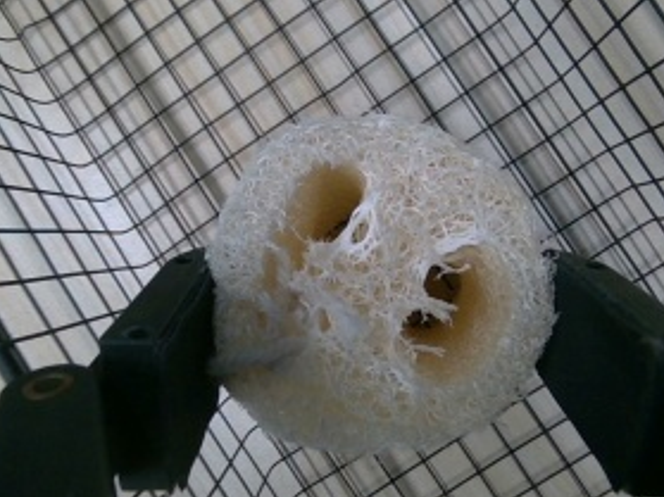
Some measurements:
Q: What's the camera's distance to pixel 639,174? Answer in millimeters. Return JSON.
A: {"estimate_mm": 162}
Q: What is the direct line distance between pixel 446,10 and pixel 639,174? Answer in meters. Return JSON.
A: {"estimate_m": 0.081}
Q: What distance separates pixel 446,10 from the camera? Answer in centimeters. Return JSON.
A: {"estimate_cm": 16.6}
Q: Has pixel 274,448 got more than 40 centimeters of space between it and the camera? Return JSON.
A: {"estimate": false}
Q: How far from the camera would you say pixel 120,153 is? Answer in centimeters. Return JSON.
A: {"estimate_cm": 17.7}
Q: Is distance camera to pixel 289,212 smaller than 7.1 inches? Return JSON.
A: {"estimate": true}
